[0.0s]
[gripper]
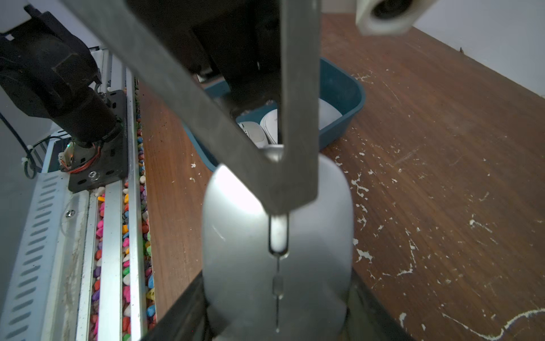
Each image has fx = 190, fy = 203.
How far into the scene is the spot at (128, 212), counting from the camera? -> The camera is 0.256 m from the spot at (128, 212).
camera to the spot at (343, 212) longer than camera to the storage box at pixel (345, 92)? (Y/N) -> N.
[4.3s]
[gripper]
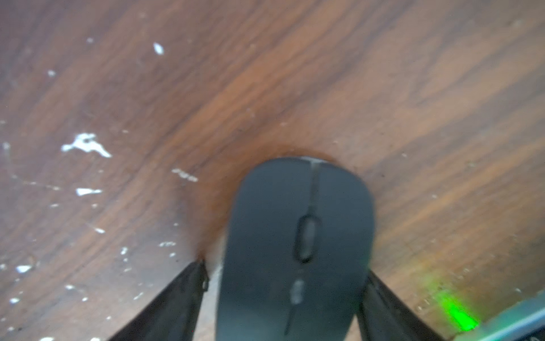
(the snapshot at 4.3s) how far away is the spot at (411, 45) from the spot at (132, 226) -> Around 0.137 m.
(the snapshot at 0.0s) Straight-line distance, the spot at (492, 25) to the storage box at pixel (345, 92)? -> approx 0.412 m
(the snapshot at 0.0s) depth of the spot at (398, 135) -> Around 0.316 m.
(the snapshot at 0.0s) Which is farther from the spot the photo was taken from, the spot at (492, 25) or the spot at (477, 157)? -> The spot at (492, 25) lies farther out.
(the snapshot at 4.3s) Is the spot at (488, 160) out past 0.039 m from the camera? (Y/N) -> Y.
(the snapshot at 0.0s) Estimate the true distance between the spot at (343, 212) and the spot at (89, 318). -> About 0.280 m.
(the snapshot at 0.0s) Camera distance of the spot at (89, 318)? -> Maybe 0.195 m.
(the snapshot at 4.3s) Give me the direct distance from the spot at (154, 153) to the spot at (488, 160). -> About 0.147 m.
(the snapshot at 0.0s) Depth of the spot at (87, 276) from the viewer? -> The spot at (87, 276) sits about 0.215 m away.
